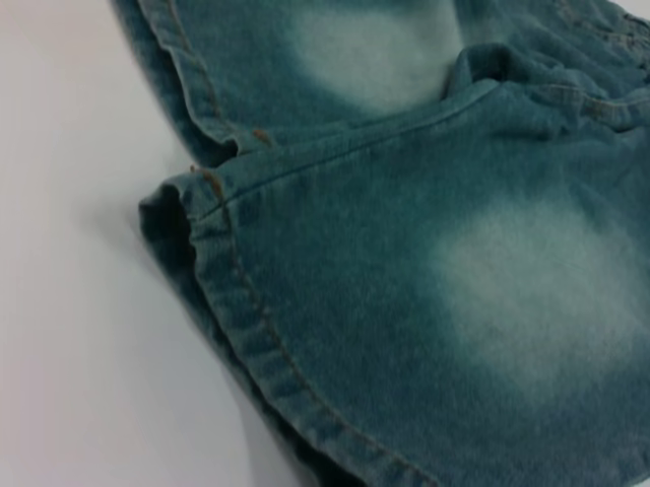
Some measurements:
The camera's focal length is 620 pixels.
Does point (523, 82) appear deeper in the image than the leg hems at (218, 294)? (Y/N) Y
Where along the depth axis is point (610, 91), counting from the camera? approx. 45 centimeters
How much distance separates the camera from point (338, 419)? approx. 20 centimeters
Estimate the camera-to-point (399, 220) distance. approx. 28 centimeters
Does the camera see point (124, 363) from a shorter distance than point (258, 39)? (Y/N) Y
